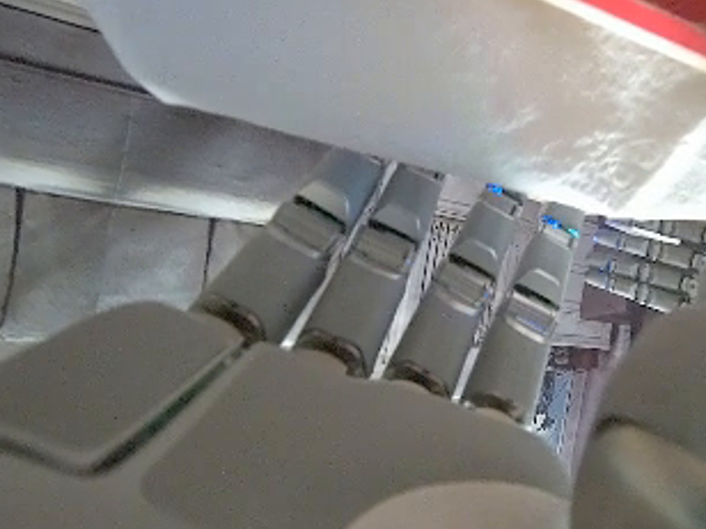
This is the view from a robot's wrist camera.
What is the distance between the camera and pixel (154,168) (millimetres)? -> 643 millimetres
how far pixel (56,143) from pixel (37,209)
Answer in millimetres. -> 69 millimetres
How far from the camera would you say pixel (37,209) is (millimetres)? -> 642 millimetres
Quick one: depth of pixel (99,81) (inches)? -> 25.0 inches
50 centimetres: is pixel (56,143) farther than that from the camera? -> Yes
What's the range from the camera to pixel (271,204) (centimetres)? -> 66.7 centimetres
